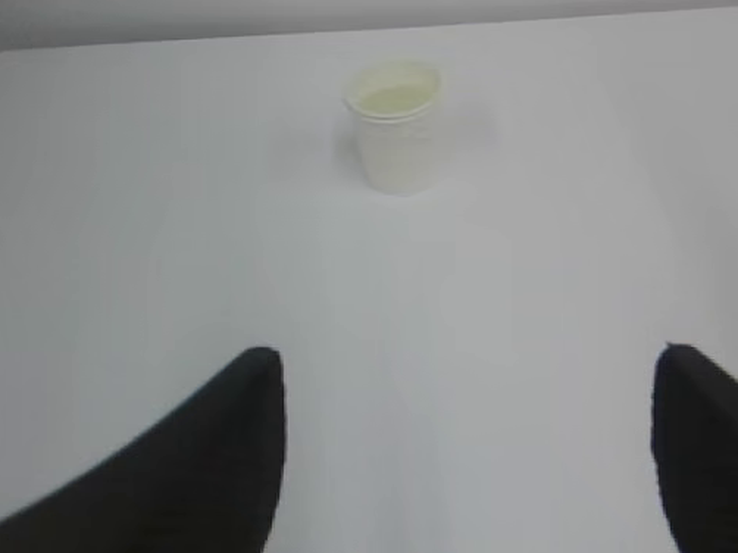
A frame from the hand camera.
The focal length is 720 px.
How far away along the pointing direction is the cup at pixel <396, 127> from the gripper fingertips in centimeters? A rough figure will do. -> roughly 38 cm
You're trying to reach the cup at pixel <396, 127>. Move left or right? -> left
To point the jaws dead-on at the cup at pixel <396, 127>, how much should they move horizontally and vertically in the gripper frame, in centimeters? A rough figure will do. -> left: 5 cm; down: 5 cm
